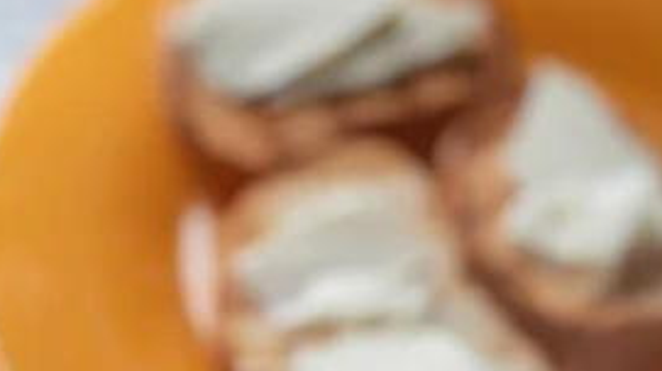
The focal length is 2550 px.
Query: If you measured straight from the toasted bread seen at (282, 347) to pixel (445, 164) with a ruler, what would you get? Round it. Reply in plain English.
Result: It comes to 8 centimeters.
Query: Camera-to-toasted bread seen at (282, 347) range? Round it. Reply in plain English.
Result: 60 centimeters from the camera.
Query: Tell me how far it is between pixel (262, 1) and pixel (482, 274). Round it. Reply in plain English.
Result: Around 9 centimeters.
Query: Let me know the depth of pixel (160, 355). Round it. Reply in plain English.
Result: It's roughly 59 centimeters from the lens.
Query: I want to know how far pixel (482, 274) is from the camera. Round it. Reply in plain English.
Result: 64 centimeters or so.
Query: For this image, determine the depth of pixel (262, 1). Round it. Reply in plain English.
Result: Roughly 65 centimeters.
